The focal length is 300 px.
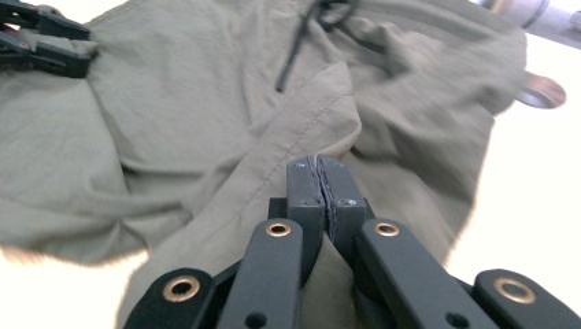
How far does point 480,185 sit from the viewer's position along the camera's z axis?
0.21 meters

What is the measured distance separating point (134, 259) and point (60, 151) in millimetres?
110

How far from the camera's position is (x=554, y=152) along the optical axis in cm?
22.7

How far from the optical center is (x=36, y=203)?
0.20m

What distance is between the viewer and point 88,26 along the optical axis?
13.44 inches

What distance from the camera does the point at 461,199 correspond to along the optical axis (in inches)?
7.93

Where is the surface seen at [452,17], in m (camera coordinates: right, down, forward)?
(0.147, -0.133, 0.268)

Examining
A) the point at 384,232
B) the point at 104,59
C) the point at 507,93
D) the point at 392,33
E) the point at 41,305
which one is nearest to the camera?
the point at 384,232

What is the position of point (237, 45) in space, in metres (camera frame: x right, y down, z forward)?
(-0.055, -0.125, 0.313)

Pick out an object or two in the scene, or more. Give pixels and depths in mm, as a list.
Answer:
- shorts (171,124): 254 mm

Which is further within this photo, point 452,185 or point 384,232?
point 452,185

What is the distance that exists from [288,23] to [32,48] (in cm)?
25.0

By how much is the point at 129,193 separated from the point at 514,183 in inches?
10.94

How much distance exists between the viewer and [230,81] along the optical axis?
0.28 metres

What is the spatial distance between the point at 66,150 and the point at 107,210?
0.228 feet

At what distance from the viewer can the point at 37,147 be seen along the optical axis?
0.753ft

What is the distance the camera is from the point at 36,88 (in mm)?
260

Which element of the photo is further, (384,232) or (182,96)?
(182,96)
